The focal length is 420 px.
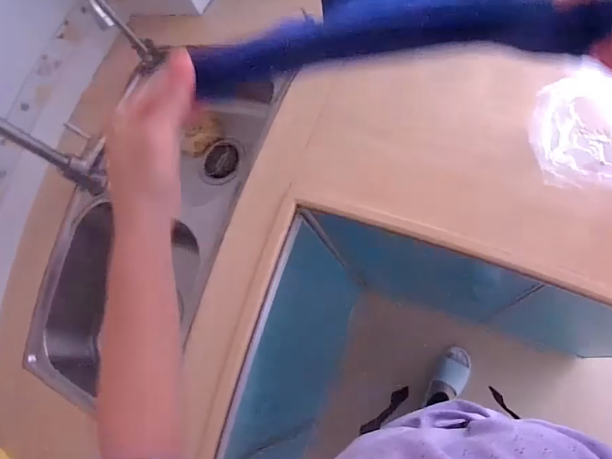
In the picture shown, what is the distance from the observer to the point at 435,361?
44.99 inches

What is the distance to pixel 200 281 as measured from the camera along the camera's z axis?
62.5 cm

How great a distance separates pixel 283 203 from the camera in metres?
0.62

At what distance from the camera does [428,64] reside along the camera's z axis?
659 mm

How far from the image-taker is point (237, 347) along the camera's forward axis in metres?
0.57

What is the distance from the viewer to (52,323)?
0.70 meters

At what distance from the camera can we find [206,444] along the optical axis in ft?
1.81

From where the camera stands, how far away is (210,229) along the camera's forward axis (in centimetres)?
64.7

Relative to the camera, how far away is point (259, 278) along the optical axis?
59.1cm
